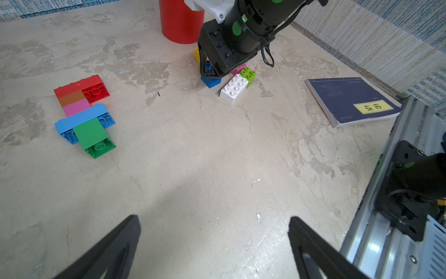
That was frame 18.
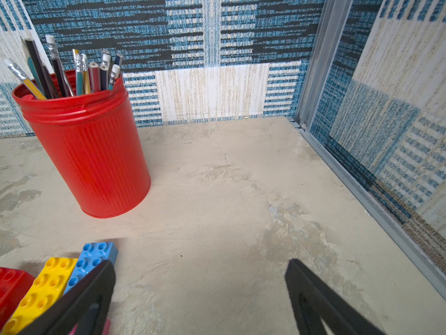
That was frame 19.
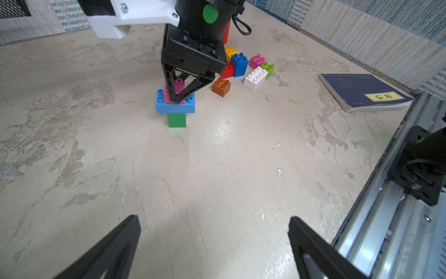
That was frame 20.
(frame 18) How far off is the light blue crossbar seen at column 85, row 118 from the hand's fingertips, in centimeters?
23.5 cm
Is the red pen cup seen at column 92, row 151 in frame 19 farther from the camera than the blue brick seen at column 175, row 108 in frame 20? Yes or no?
no
